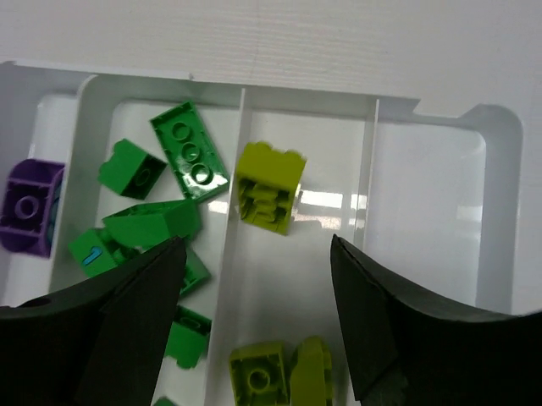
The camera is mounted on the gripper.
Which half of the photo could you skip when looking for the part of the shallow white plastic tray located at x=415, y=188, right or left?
left

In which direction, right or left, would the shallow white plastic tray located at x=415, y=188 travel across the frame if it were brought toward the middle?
left

